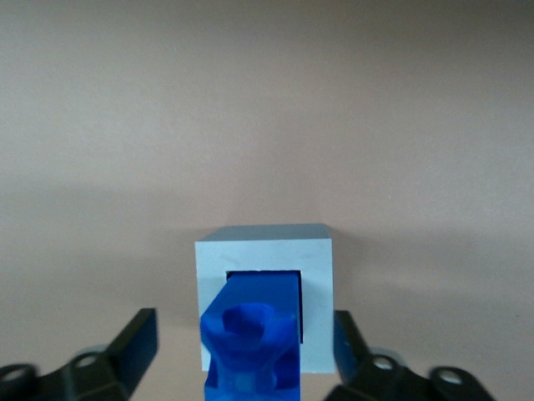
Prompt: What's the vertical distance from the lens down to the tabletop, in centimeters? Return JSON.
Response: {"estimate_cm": 28.2}

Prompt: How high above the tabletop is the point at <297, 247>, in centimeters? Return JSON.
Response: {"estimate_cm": 7.6}

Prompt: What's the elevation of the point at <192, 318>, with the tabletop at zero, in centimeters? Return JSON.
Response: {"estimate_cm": 0.0}

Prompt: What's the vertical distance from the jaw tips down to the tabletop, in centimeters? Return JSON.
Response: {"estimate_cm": 13.2}

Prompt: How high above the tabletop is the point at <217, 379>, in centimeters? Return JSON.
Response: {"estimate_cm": 15.2}

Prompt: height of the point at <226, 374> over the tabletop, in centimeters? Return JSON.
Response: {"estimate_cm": 15.6}

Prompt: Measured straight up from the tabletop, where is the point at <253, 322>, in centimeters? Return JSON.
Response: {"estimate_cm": 13.0}

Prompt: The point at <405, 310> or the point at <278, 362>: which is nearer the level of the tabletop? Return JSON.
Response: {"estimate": "point at <405, 310>"}

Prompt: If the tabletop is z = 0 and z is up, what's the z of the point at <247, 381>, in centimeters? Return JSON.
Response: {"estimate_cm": 15.8}

